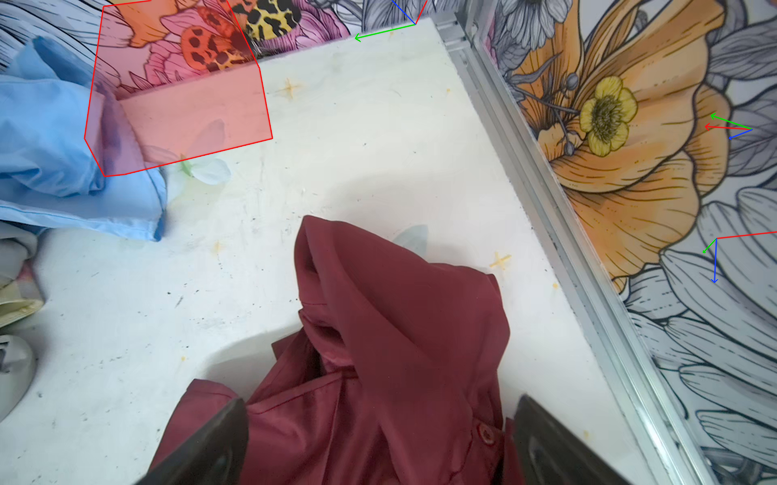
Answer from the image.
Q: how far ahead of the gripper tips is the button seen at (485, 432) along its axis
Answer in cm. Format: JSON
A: {"value_cm": 4.6}
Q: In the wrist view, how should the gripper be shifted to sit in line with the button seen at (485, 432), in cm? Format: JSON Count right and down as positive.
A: {"right_cm": 6.9, "down_cm": 8.6}
